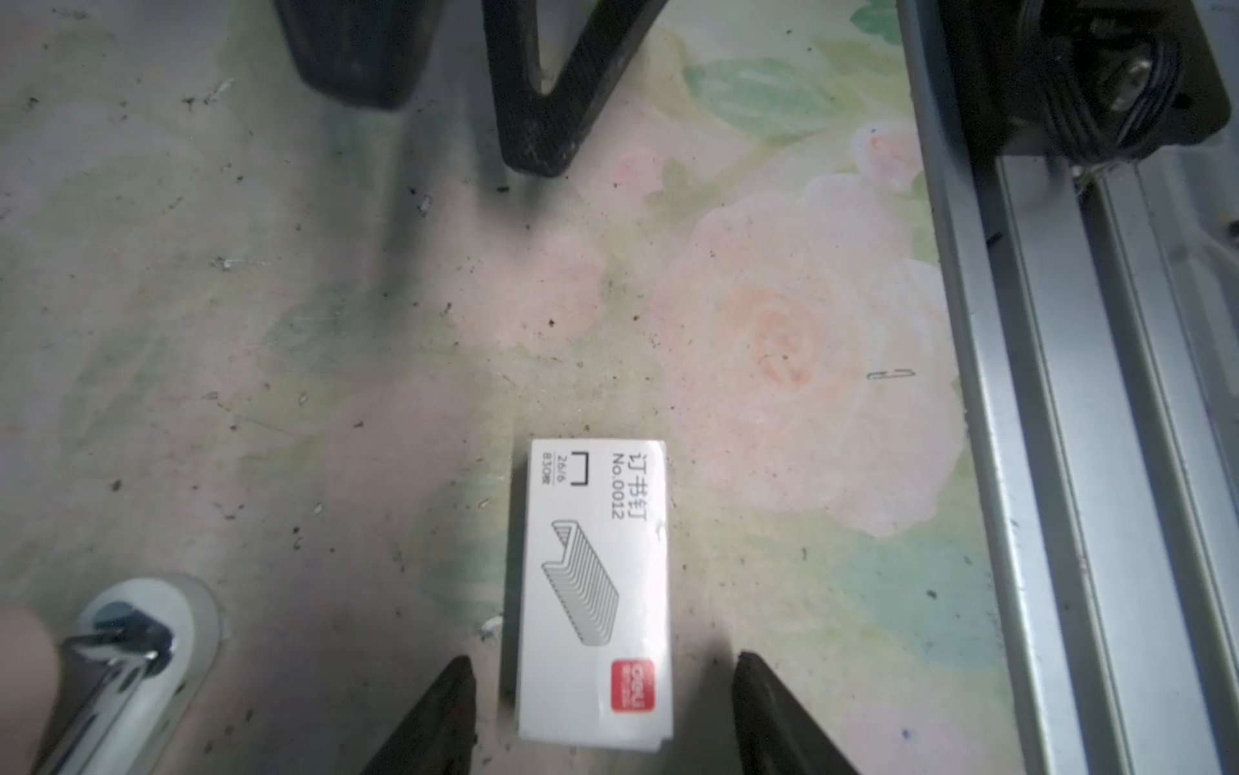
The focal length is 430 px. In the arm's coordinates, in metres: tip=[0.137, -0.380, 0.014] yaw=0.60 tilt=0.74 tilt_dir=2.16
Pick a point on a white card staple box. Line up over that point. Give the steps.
White card staple box: pixel (596, 577)
Going straight down, the gripper lands at: (599, 675)
Gap right in the image ~ -0.001 m
Gap up in the image ~ 0.019 m
Image right, in the arm's axes = (cos(yaw), sin(yaw)) = (cos(0.60), sin(0.60)) = (0.825, 0.565)
Image up, in the arm's axes = (-sin(yaw), cos(yaw)) = (-0.565, 0.825)
Move = gap right * image right + gap up * image up = -0.001 * (0.825, 0.565) + 0.019 * (-0.565, 0.825) = (-0.012, 0.015) m
New position = tip + move = (0.137, -0.380) + (-0.012, 0.015) = (0.125, -0.365) m
Length of the move = sqrt((-0.012)**2 + 0.015**2) = 0.019 m
Already lined up (within 0.02 m)? 0.019 < 0.02, so yes
